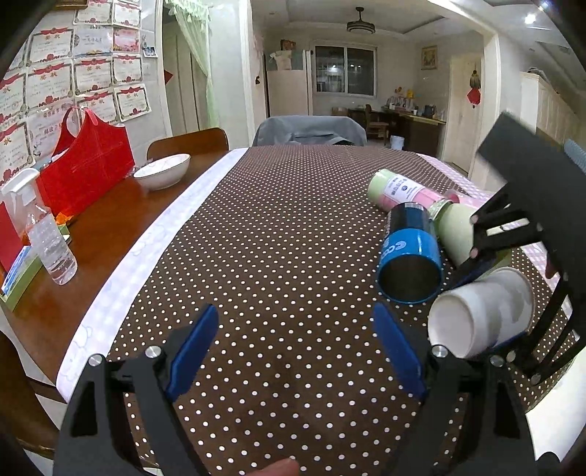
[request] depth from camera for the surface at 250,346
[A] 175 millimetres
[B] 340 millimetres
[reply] A
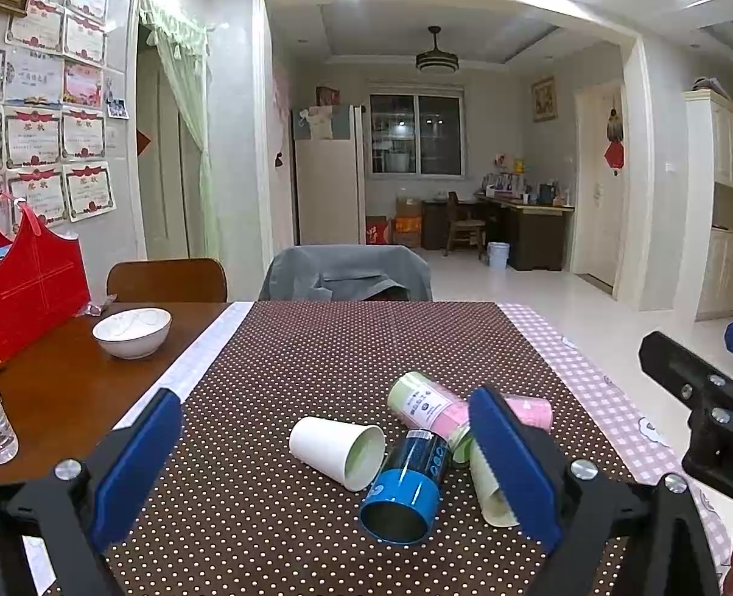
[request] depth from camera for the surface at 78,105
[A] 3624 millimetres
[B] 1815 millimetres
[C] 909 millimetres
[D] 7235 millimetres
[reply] C
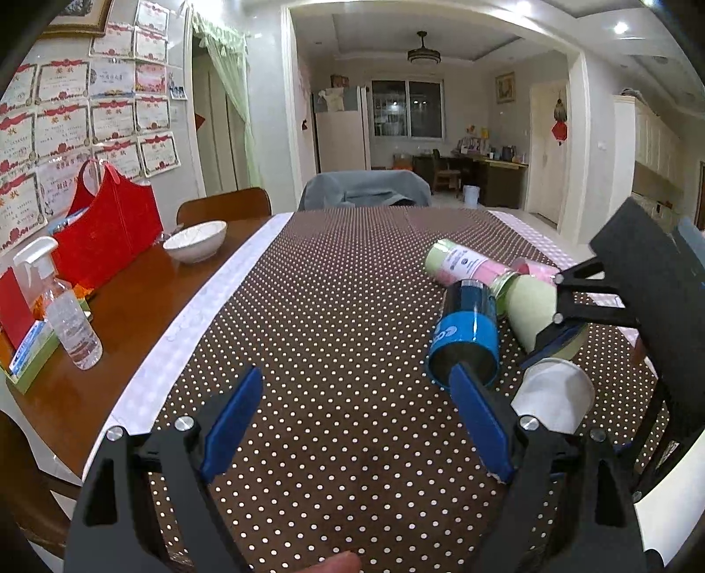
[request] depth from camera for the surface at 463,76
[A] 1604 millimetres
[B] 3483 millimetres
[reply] B
